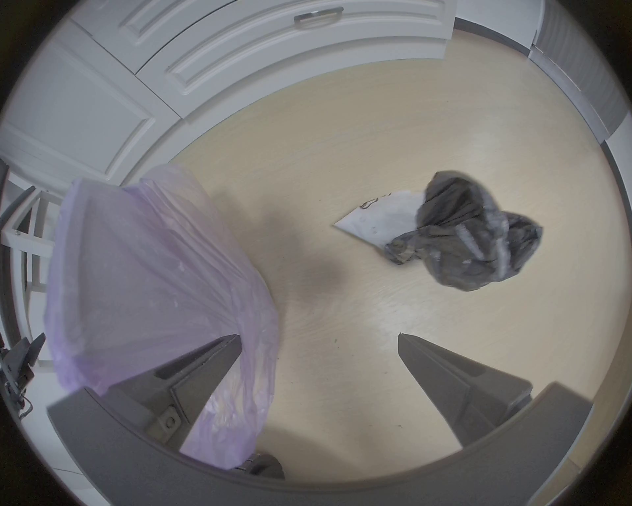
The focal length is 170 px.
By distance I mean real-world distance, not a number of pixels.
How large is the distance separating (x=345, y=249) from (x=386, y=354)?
16.0 cm

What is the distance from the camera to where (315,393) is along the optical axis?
216mm

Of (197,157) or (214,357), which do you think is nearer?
(214,357)

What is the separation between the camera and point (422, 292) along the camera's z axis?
0.208 m

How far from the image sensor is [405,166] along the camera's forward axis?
0.240 meters

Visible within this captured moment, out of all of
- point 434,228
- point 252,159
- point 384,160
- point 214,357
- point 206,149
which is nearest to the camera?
point 214,357

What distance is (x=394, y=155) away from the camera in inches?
9.72

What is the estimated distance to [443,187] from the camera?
0.085 meters

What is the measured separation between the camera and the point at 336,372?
216 millimetres

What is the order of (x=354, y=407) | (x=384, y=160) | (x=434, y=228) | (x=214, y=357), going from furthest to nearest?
(x=384, y=160) → (x=354, y=407) → (x=434, y=228) → (x=214, y=357)

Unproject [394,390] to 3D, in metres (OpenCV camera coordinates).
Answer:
(0.114, 0.197, 0.192)

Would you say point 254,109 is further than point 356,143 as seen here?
Yes

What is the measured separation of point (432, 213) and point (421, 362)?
9.4 cm

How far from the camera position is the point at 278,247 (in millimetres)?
267

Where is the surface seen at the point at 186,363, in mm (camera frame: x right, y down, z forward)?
(-50, 42, 48)

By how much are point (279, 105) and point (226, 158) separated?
18.3cm

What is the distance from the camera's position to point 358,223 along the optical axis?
19.8 cm

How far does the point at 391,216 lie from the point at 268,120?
36.2cm

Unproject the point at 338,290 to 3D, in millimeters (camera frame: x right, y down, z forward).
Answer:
(31, 51, 236)

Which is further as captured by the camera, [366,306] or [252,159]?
[252,159]

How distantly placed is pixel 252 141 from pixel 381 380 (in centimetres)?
50.2

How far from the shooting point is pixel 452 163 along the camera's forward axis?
0.222m

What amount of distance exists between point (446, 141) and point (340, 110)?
0.216 m
